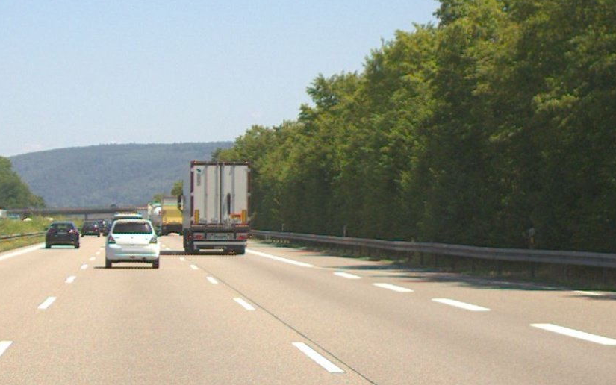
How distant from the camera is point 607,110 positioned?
58.2 m

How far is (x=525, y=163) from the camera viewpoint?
258 ft

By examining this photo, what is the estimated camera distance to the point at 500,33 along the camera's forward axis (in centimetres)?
7891

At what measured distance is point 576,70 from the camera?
213ft

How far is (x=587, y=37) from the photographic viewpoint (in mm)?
65106

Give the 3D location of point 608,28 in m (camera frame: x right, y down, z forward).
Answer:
(7.38, -4.00, 63.47)

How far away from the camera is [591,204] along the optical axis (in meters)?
68.9

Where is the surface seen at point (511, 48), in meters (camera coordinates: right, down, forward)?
(5.90, -4.17, 75.02)

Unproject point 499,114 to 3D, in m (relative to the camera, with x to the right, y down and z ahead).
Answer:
(5.98, -2.42, 80.39)

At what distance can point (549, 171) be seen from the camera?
250 feet

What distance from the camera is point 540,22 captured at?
223 feet

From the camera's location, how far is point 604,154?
66814 mm
